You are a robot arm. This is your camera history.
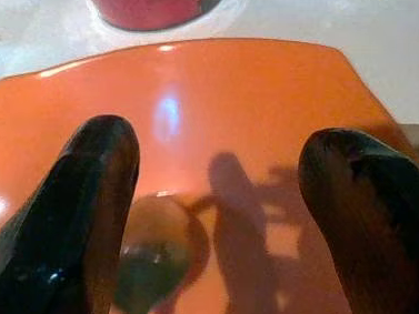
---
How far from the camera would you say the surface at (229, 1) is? 29.7 centimeters
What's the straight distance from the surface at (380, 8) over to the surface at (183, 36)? 12.2 centimeters
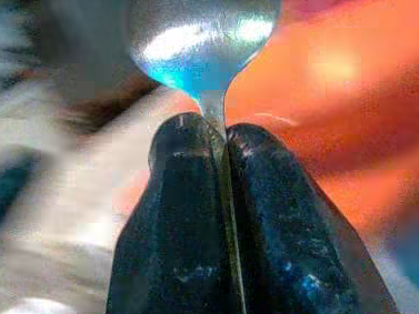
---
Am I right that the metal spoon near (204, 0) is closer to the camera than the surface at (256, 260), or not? No
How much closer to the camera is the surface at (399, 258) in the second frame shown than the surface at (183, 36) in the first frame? 7.1 centimeters
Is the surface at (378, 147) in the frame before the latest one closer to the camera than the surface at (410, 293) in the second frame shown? Yes
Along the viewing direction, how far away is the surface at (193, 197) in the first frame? 19.3 centimeters
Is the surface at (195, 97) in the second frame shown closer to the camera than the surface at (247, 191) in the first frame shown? Yes
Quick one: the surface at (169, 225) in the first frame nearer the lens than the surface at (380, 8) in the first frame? Yes
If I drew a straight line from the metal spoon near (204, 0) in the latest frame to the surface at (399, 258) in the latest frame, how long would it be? 16.2 centimeters
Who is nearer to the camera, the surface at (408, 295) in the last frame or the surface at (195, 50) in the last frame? The surface at (195, 50) in the last frame
